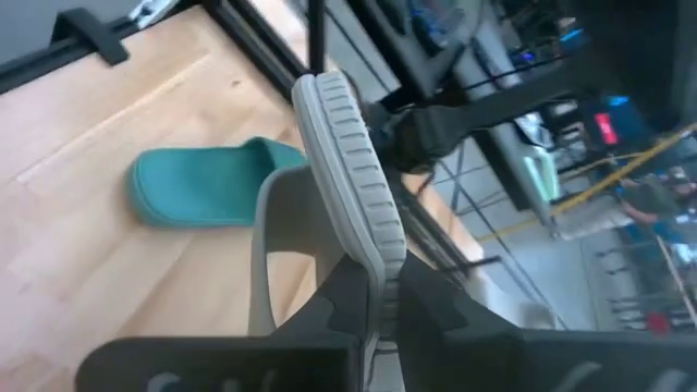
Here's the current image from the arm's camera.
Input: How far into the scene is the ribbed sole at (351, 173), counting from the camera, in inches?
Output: 3.6 in
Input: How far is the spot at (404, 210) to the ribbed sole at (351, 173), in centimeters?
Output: 57.2 cm
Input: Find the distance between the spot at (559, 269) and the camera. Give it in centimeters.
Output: 417.3 cm
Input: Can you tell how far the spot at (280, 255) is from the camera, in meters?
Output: 0.439 m
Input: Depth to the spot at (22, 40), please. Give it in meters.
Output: 0.316 m
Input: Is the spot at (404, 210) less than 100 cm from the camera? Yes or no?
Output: yes
